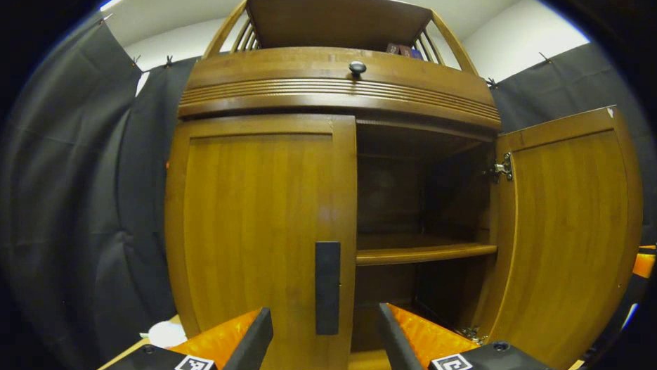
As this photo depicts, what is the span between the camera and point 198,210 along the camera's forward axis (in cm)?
28.0

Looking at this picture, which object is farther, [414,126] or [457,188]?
[457,188]

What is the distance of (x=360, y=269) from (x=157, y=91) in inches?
52.63

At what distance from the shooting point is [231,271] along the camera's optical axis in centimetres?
27.4

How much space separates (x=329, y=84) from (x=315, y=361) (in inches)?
20.52

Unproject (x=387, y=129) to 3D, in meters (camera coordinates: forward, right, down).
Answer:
(0.361, 0.099, -0.107)

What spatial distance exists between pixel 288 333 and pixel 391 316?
241mm

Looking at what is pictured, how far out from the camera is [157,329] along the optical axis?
33.5 centimetres

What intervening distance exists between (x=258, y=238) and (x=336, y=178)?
5.61 inches

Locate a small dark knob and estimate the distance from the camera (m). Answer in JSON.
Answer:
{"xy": [357, 67], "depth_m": 0.312}

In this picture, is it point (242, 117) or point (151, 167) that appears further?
point (151, 167)

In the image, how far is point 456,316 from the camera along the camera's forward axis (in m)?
0.390

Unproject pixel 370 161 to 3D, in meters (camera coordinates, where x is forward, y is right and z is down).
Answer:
(0.686, 0.130, -0.084)

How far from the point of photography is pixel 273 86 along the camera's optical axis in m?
0.317

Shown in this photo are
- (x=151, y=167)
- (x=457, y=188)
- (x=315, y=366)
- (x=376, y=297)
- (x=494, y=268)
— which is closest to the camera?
(x=315, y=366)

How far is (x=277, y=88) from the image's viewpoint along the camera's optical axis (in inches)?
12.45

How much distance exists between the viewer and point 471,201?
0.426 meters

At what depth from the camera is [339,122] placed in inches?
12.56
